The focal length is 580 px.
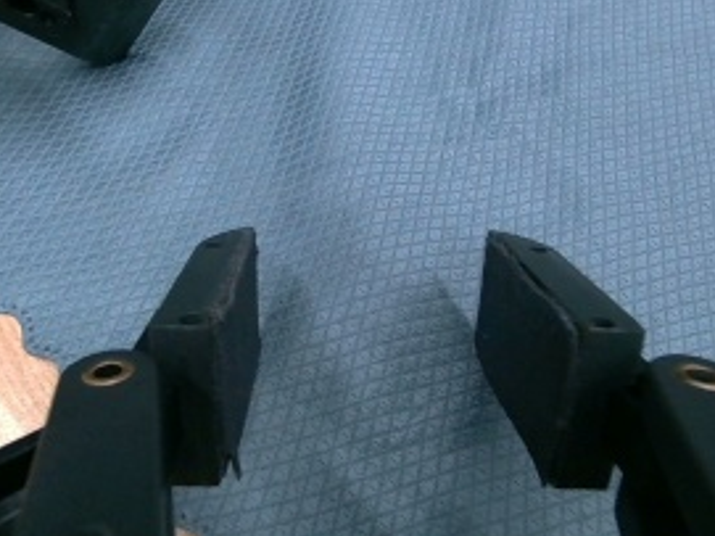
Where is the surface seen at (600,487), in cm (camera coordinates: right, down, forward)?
(3.1, 2.8, 7.7)

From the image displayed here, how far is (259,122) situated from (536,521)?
10.0cm

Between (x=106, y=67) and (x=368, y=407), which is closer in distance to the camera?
(x=368, y=407)

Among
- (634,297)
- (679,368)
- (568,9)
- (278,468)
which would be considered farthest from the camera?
(568,9)

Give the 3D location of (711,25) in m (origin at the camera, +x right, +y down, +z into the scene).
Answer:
(0.097, -0.067, 0.162)

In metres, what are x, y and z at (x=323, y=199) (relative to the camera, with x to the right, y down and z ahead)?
(-0.008, -0.015, 0.125)

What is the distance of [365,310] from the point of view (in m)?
0.113

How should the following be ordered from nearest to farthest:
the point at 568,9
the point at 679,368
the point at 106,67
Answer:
1. the point at 679,368
2. the point at 106,67
3. the point at 568,9

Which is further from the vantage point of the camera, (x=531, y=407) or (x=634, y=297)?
(x=634, y=297)

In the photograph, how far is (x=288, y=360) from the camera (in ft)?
0.350

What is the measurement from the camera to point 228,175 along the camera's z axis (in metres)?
0.127

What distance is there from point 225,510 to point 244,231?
4.6 cm

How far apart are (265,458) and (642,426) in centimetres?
5.9

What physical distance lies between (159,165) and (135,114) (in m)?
0.017

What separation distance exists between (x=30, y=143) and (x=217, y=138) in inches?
1.71

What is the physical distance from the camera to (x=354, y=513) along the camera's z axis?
95mm

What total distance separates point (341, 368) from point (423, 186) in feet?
0.150

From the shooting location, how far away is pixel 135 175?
0.125 m

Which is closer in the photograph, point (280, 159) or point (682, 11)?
point (280, 159)

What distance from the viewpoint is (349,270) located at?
0.383 feet

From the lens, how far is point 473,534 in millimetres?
95

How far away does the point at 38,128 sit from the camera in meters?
0.131

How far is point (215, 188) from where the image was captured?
0.409ft
